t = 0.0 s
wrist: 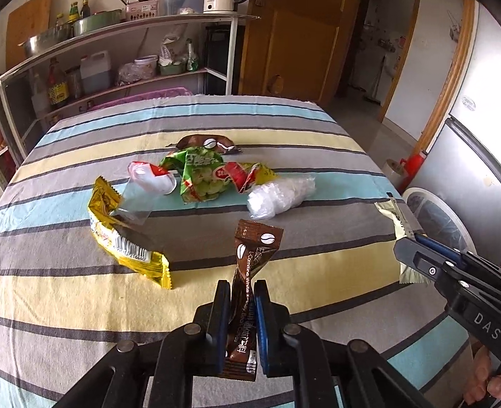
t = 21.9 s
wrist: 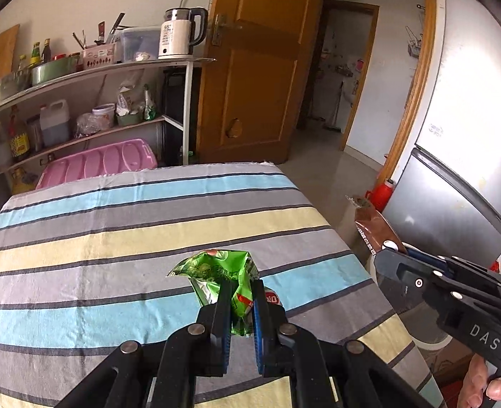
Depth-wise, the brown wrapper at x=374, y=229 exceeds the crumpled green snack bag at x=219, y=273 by 28 millimeters.
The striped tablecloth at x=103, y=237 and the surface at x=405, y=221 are 830 millimeters apart.
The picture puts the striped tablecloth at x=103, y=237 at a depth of 223 millimeters.
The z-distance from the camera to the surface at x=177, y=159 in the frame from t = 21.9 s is 1198 millimeters.
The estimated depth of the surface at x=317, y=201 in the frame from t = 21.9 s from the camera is 1378 millimeters.
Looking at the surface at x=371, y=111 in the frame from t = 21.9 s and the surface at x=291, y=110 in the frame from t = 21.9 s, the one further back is the surface at x=371, y=111 in the frame from t = 21.9 s.
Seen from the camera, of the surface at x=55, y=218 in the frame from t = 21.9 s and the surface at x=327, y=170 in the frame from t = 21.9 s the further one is the surface at x=327, y=170 in the frame from t = 21.9 s.
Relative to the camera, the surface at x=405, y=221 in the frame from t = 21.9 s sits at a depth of 628 millimeters.
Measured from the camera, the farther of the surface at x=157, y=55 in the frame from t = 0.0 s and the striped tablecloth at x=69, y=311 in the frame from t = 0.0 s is the surface at x=157, y=55 in the frame from t = 0.0 s.
